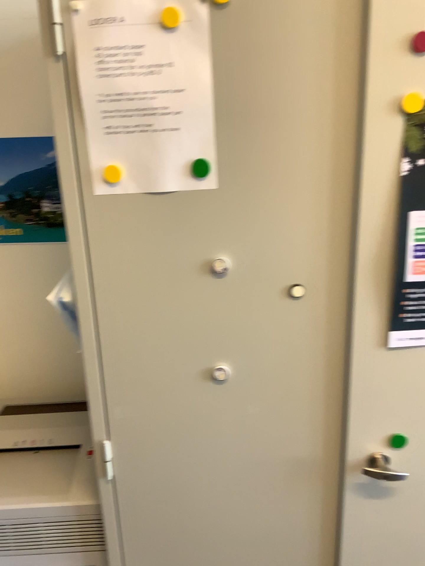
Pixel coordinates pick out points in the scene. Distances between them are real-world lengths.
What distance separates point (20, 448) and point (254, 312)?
2.61 ft

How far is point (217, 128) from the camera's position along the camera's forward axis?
0.78 metres

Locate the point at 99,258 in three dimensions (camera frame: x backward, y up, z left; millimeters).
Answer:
(-843, 32, 200)

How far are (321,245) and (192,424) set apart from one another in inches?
17.0

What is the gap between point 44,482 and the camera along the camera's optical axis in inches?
43.1

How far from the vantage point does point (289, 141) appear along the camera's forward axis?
2.55 ft

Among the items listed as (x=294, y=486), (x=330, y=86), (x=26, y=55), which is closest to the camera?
(x=330, y=86)

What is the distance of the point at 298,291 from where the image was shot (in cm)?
85

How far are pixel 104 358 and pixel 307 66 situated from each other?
0.62 metres

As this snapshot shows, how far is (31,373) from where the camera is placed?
148cm

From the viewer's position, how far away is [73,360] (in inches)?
57.4

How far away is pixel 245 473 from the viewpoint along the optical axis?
969mm

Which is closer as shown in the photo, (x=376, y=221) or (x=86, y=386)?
(x=376, y=221)

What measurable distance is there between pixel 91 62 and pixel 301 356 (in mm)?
624

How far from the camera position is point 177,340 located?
2.91 ft

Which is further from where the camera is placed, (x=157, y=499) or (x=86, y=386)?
(x=157, y=499)

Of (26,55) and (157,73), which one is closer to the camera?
(157,73)

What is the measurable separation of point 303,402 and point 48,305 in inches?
33.1

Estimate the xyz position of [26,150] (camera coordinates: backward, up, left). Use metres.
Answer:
(-1.28, 0.34, 0.50)

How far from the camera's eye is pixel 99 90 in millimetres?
756

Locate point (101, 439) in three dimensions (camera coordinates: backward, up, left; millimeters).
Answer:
(-952, -330, 221)

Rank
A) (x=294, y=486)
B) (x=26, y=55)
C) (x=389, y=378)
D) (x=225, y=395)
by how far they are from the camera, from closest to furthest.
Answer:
(x=389, y=378)
(x=225, y=395)
(x=294, y=486)
(x=26, y=55)

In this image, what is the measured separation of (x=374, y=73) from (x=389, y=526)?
2.87 ft
